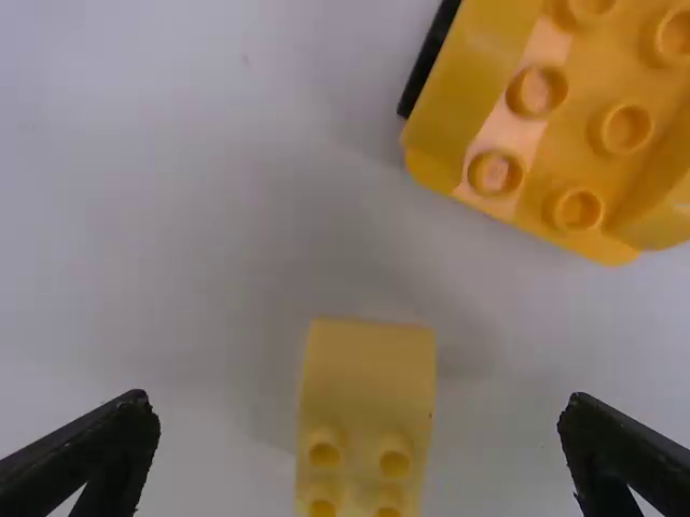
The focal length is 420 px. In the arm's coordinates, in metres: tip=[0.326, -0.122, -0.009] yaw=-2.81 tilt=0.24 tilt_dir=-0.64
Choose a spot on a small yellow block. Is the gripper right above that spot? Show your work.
Small yellow block: at (370, 372)
Where the gripper would land: (356, 415)
Error right in the image ~ 0.002 m
Error up in the image ~ 0.010 m
Image right, in the arm's axes = (cos(yaw), sin(yaw)) = (cos(-2.81), sin(-2.81)) = (-0.946, -0.326)
Image up, in the arm's axes = (-sin(yaw), cos(yaw)) = (0.326, -0.946)
Move = error right * image right + error up * image up = 0.002 * (-0.946, -0.326) + 0.010 * (0.326, -0.946) = (0.001, -0.010) m
New position = tip + move = (0.326, -0.122) + (0.001, -0.010) = (0.327, -0.132) m
Length of the move = sqrt(0.001**2 + (-0.010)**2) = 0.010 m
Lined up (within 0.02 m)? 0.010 < 0.02, so yes
